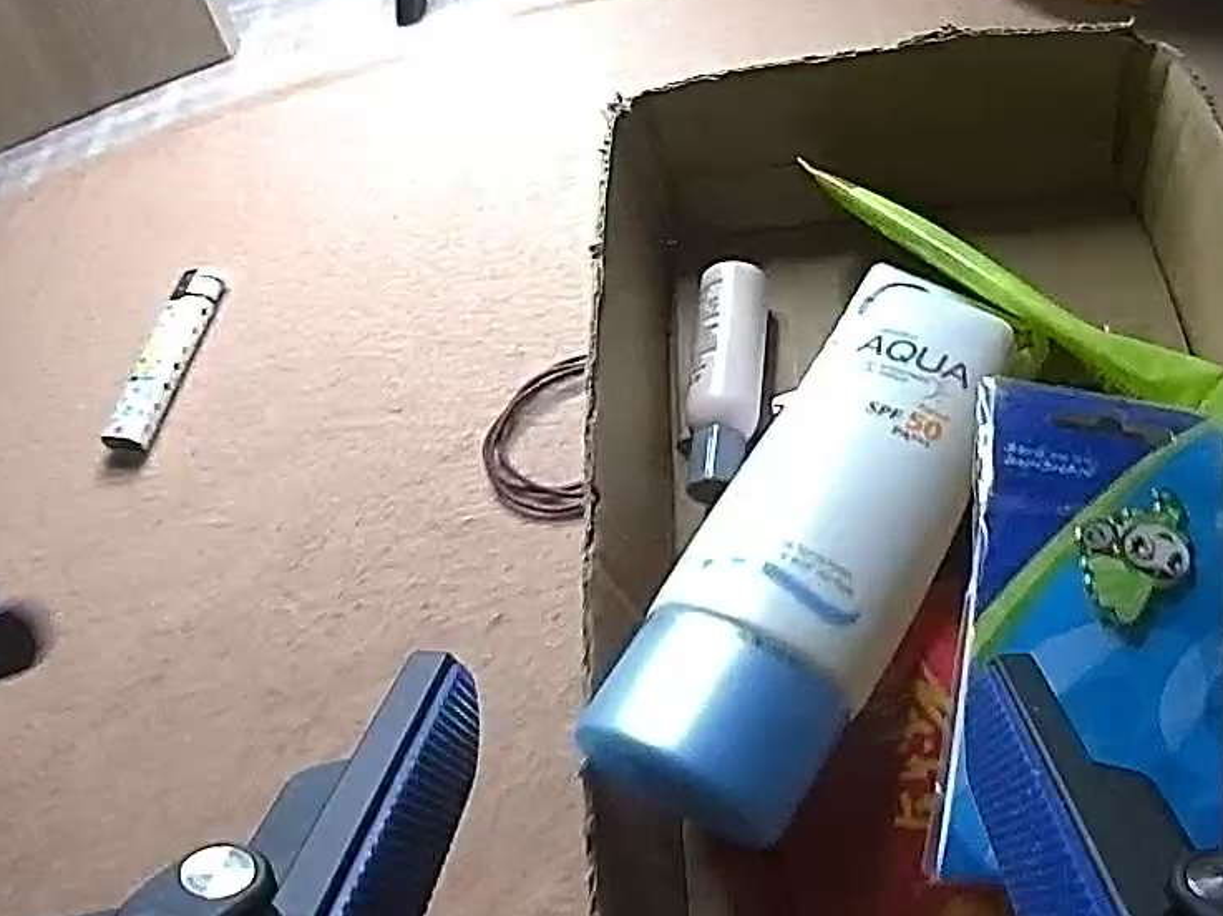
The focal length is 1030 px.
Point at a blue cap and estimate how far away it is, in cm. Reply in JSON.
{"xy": [707, 714], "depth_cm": 16.8}
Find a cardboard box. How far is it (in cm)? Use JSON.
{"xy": [1076, 153], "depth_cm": 30.4}
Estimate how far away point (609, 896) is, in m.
0.172
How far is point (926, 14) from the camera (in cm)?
38.7
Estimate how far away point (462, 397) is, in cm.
32.1
